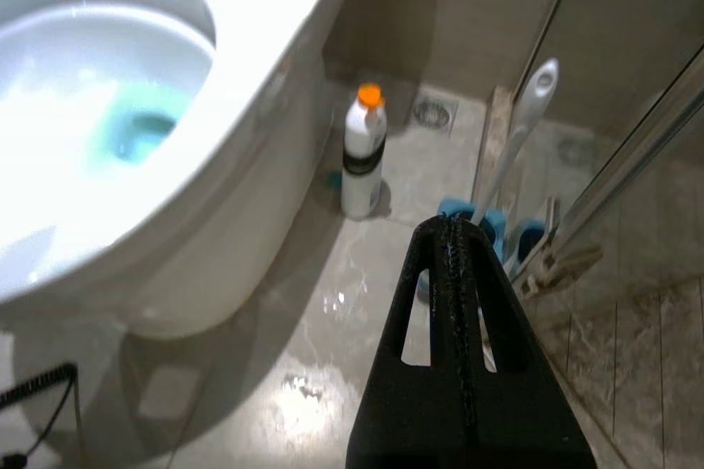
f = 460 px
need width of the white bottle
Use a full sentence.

The white bottle has a width of 6.0 cm.

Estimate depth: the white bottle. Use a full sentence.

The estimated depth of the white bottle from the camera is 62.8 cm.

